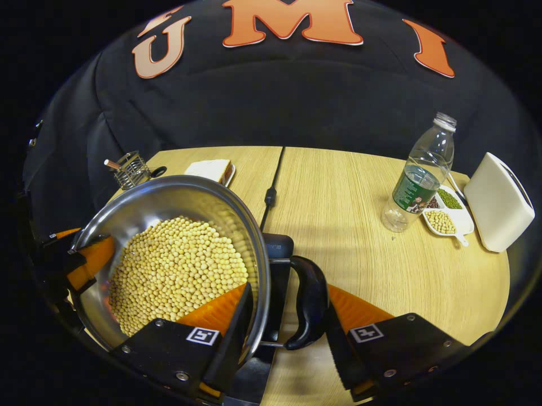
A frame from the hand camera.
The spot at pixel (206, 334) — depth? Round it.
Approximately 6 cm.
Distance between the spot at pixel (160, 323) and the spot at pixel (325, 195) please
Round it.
Approximately 33 cm.
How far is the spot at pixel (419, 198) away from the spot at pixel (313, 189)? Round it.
Approximately 20 cm.
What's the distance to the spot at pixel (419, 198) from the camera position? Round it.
Approximately 19 cm.
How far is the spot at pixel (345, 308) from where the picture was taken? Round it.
Approximately 9 cm.
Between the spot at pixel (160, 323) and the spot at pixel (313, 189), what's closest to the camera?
The spot at pixel (160, 323).
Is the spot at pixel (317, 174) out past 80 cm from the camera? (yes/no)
No.
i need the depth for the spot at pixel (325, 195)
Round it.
Approximately 34 cm.
